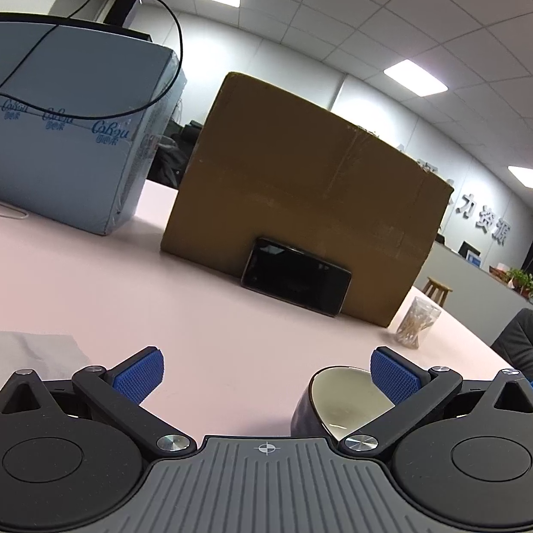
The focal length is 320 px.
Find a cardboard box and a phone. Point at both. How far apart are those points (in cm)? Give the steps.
Cardboard box: at (276, 168), depth ≈ 44.8 cm
Phone: at (283, 272), depth ≈ 48.3 cm
Difference in the image plane ≈ 15.2 cm
Depth difference = 48.3 - 44.8 = 3.5 cm
Distance = √(difference in the image plane² + depth difference²) = √(15.2² + 3.5²) = 15.6 cm
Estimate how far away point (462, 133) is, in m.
3.630
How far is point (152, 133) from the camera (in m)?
0.431
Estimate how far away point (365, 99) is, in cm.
379.6
